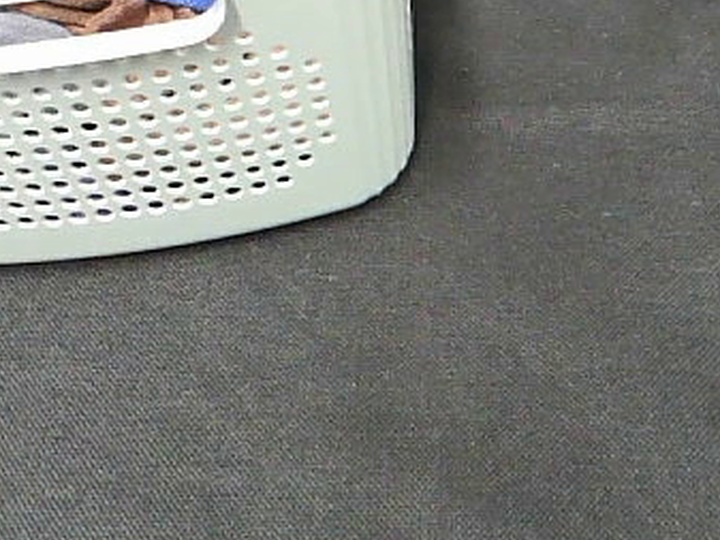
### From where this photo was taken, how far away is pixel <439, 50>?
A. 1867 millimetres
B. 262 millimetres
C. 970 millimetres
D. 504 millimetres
D

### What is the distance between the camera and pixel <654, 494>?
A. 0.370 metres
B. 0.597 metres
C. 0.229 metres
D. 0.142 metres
A

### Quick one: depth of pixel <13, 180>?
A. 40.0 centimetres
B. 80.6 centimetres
A

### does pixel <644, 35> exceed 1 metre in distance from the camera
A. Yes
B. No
B

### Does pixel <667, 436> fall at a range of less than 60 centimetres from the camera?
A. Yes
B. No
A

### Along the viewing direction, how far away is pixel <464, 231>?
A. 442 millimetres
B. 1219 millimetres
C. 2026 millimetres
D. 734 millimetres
A

